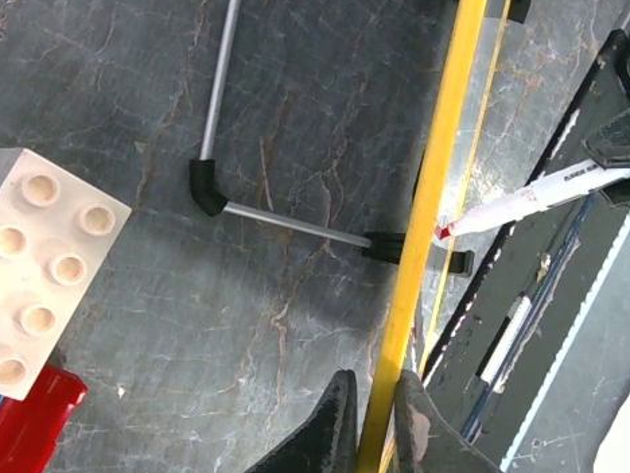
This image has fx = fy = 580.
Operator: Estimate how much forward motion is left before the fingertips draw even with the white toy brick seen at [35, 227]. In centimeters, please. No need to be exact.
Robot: 4cm.
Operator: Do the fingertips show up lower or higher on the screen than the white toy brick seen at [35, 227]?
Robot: In the picture, the fingertips appear lower than the white toy brick seen at [35, 227].
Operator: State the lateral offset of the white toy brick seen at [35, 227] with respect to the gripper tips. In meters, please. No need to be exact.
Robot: My estimate is 0.09m left.
